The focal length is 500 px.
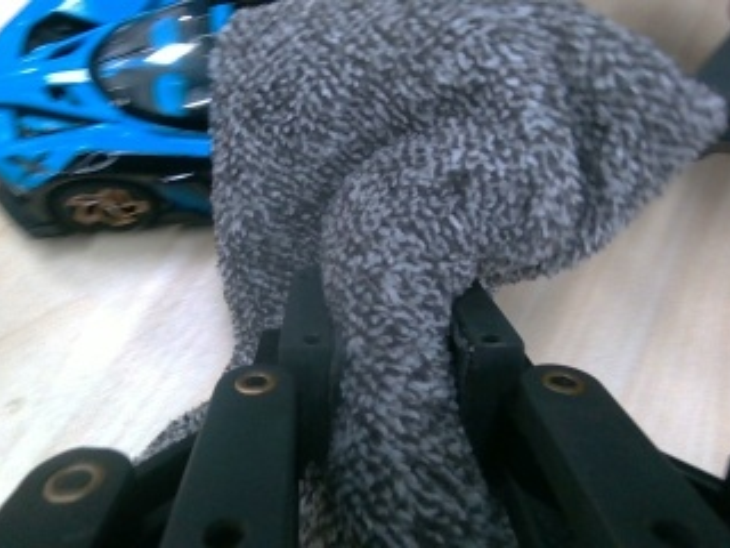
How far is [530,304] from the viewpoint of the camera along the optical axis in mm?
148

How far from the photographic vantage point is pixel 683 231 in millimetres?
172

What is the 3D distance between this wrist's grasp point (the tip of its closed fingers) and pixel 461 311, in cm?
3.8

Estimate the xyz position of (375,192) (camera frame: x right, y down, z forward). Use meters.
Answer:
(0.001, -0.013, 0.079)

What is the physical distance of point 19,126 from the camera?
0.112 m

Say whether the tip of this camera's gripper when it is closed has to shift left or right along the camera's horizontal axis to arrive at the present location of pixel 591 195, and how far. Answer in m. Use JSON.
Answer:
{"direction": "right", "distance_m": 0.033}

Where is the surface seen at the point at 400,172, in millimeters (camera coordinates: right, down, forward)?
(5, -16, 78)

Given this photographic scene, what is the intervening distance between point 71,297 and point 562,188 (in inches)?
4.39

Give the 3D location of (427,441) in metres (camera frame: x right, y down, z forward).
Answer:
(0.008, 0.021, 0.063)

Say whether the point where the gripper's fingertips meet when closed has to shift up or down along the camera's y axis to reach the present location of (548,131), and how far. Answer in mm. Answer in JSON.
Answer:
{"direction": "up", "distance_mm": 29}

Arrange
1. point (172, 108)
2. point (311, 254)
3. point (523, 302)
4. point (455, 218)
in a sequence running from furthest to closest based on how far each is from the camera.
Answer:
point (523, 302) > point (172, 108) > point (311, 254) > point (455, 218)

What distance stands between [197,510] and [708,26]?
259mm

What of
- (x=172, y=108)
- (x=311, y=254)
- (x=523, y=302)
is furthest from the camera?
(x=523, y=302)

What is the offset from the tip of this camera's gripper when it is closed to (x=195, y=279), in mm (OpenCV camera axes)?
(-46, -6, 13)

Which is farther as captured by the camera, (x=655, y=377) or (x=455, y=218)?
(x=655, y=377)

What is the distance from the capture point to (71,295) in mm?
118

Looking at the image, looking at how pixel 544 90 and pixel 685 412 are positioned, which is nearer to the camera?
pixel 544 90

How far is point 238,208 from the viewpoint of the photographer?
93 millimetres

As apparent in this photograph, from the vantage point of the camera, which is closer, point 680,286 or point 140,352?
point 140,352

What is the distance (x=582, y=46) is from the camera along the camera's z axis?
0.078 m

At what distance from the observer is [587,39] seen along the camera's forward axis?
7.8cm

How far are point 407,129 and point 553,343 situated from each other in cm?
9.2

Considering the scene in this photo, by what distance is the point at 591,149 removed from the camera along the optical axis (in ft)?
0.258

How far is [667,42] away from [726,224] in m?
0.079

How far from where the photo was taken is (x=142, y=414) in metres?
0.113

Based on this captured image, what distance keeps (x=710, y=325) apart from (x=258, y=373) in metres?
0.154
